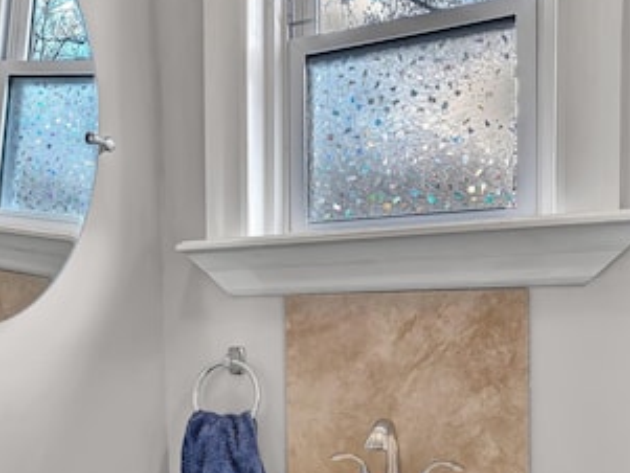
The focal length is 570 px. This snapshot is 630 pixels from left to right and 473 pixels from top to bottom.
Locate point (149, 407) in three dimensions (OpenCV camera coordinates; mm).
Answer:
(-375, 390, 1238)

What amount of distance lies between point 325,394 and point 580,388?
1.57ft

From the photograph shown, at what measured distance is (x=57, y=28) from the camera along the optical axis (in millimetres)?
1052

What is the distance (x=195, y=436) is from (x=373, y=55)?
2.91ft

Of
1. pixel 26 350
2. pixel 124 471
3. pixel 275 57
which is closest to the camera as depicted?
pixel 26 350

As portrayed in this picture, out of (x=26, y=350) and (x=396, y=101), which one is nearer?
(x=26, y=350)

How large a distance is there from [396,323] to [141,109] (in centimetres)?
74

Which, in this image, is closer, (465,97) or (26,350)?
(26,350)

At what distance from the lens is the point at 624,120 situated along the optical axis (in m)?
1.01

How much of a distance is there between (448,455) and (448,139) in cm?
62

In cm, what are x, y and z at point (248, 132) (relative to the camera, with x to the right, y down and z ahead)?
(-14, -21, 125)

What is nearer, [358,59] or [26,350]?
[26,350]

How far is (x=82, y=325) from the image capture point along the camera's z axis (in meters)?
1.07

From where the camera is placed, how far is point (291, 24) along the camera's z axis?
1364mm

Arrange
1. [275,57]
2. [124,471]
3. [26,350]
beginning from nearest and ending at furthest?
[26,350], [124,471], [275,57]

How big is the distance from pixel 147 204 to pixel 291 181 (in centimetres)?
33

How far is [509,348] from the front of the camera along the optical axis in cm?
103

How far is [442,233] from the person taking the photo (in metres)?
1.01

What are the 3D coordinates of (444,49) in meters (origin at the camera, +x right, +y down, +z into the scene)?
(0.26, -0.36, 1.21)

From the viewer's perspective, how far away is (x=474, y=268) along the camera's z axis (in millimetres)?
1027

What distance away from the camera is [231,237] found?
1.23 meters

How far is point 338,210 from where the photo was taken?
1.27m

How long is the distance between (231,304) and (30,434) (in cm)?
49
